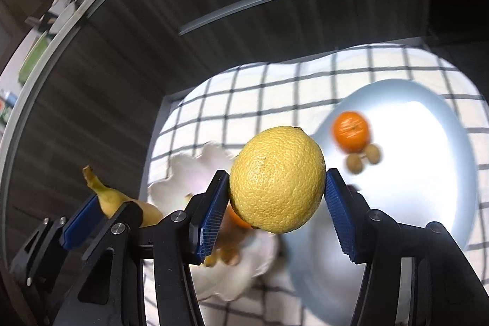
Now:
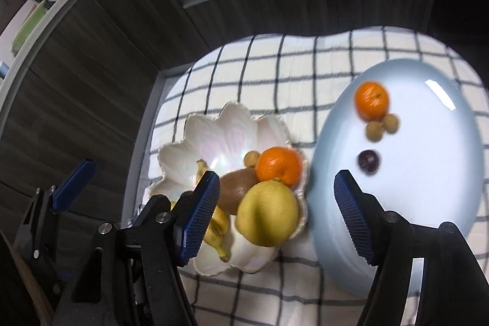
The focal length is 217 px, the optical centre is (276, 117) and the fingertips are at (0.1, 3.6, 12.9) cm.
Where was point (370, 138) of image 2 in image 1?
[350, 170]
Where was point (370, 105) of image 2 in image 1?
[347, 137]
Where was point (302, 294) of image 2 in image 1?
[284, 320]
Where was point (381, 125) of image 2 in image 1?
[361, 156]
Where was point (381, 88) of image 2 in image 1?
[360, 117]
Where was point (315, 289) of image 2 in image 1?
[296, 317]
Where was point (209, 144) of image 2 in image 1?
[194, 180]
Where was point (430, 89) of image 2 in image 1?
[417, 110]
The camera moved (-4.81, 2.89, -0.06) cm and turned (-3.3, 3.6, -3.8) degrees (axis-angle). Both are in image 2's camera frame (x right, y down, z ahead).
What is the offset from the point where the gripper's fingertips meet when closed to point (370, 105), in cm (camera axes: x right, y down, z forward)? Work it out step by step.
Same point in image 1: (347, 137)
Lens distortion: too large to triangulate
Depth by eye ~ 24.0 cm
Right of the camera ~ 11.1 cm
Down from the camera ~ -1.4 cm
From the fingertips = (right, down, depth) - fingertips = (11.1, -1.4, 24.0) - (0.1, 3.6, 12.9) = (11.0, -5.0, 11.1) cm
Between the fingers? no
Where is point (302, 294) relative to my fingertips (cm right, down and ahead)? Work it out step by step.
Same point in image 1: (284, 320)
Lens distortion: too large to triangulate
Depth by eye ~ 18.8 cm
Right of the camera ~ 3.0 cm
Down from the camera ~ 20.6 cm
From the fingertips = (right, down, depth) - fingertips = (3.0, 20.6, 18.8) - (0.1, 3.6, 12.9) = (2.9, 17.0, 5.9) cm
Between the fingers? no
